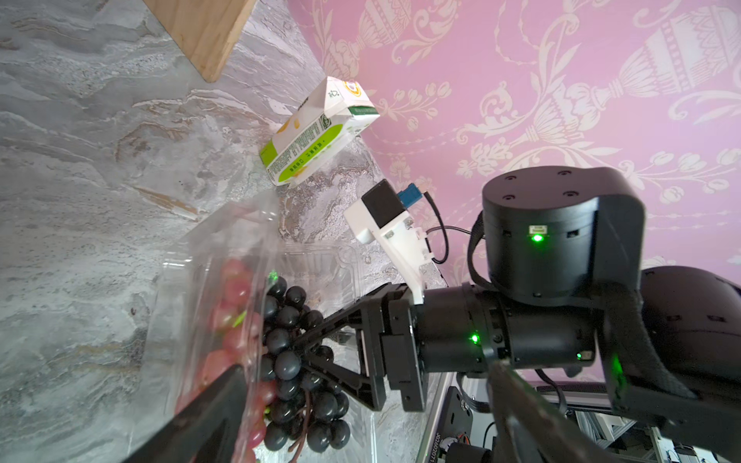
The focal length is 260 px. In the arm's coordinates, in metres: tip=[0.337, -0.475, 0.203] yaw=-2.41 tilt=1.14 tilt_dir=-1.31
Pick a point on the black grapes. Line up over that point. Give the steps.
Black grapes: pixel (286, 364)
Going straight down, the gripper lands at: (206, 372)
Gap right in the image ≈ 0.039 m
Gap up in the image ≈ 0.005 m
Image right, in the arm's axes = (cos(yaw), sin(yaw)) = (cos(-2.41), sin(-2.41)) = (-0.744, -0.668)
Image up, in the arm's axes = (-sin(yaw), cos(yaw)) = (0.668, -0.744)
Move = gap right × image right + gap up × image up = 0.039 × (-0.744, -0.668) + 0.005 × (0.668, -0.744) = (-0.026, -0.030) m
Goal = tip + move = (0.337, -0.475) + (-0.026, -0.030) = (0.311, -0.505) m
Distance to move = √((-0.026)² + (-0.030)²) = 0.040 m
Lined up already (within 0.02 m)? 0.040 ≥ 0.02, so no
